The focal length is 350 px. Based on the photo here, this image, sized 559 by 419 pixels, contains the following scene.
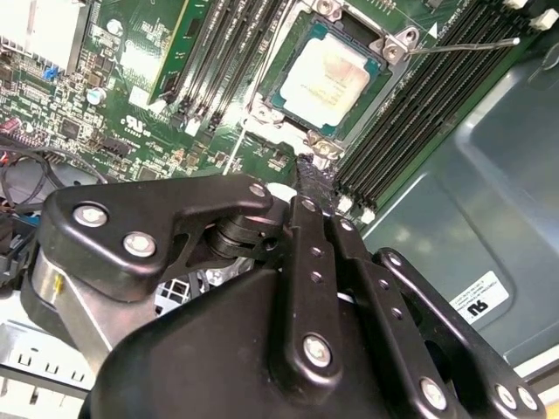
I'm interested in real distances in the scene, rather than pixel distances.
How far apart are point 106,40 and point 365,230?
0.22m

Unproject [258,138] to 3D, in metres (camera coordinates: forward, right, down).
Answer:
(0.235, -0.013, -0.047)

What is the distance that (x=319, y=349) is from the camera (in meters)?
0.06

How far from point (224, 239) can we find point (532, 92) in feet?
0.63

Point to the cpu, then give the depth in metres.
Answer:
(327,74), 0.202 metres

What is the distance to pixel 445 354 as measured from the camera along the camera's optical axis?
0.10 meters

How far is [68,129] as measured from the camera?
0.767 feet

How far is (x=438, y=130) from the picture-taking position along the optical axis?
22.5cm

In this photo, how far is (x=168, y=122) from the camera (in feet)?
0.76

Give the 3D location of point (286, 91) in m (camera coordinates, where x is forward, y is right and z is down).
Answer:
(0.208, 0.005, -0.070)

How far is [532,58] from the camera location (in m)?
0.20

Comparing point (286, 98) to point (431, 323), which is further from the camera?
point (286, 98)

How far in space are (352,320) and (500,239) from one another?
117mm

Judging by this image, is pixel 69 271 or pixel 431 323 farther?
pixel 431 323

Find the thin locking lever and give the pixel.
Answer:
[462, 48]

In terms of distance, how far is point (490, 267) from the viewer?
0.16 metres

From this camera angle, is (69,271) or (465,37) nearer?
(69,271)

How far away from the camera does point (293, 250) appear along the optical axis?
0.09 meters

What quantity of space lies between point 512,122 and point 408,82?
6.2cm
